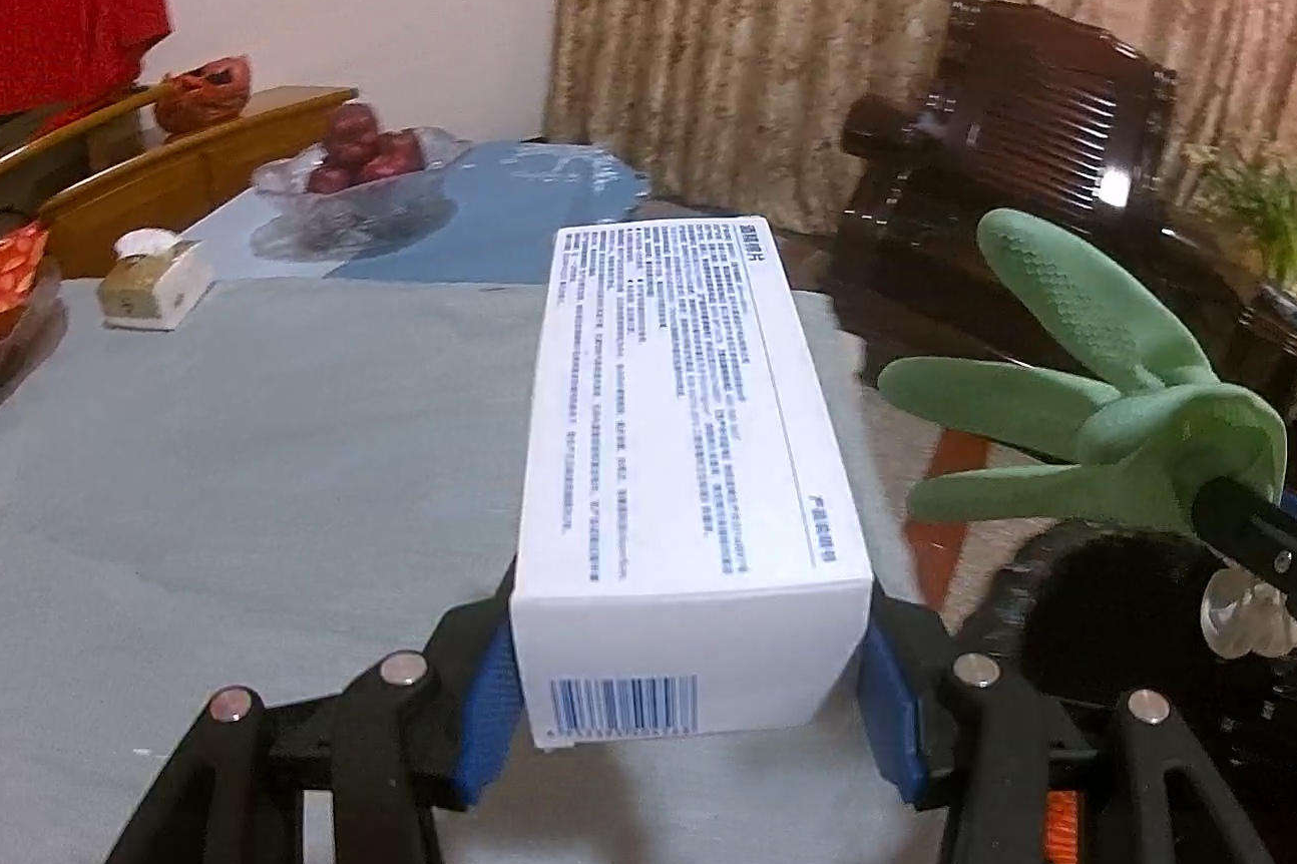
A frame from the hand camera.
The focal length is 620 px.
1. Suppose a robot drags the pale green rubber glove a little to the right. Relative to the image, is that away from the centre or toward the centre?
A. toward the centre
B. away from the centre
B.
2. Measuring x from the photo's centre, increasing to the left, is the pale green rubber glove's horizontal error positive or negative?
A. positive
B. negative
B.
